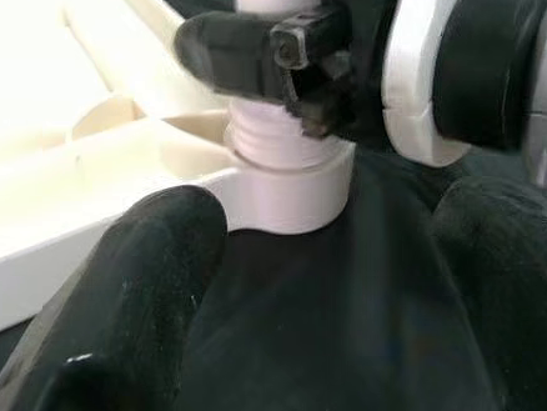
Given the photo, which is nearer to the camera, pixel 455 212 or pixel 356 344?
pixel 455 212

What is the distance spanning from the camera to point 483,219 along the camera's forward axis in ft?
0.269

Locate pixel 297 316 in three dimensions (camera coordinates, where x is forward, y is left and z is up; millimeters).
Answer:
(200, -9, -43)

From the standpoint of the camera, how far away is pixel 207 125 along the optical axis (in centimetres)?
23.2

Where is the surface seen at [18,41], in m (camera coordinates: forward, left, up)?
(0.329, 0.166, 0.106)

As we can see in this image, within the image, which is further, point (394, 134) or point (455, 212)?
point (394, 134)

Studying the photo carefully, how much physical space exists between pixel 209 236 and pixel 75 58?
270mm

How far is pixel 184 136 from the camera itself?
0.722 ft

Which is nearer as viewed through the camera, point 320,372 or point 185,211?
point 185,211

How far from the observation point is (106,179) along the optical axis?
0.714ft

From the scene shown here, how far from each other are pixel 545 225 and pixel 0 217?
19.4cm

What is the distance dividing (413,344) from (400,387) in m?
0.018

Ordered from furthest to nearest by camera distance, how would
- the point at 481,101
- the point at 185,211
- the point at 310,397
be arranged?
the point at 310,397 > the point at 481,101 > the point at 185,211

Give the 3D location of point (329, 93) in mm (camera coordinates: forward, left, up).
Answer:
(148, -16, 33)

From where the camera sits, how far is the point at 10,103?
0.274 m

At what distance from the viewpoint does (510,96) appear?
0.380 feet

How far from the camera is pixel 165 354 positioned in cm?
6.9

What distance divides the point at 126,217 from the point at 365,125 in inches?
3.48

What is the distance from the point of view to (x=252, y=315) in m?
0.201

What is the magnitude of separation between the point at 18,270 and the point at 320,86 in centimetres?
12.6

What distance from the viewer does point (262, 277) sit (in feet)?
0.702

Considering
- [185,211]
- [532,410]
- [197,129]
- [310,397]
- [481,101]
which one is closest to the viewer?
[532,410]

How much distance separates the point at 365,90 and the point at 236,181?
87mm
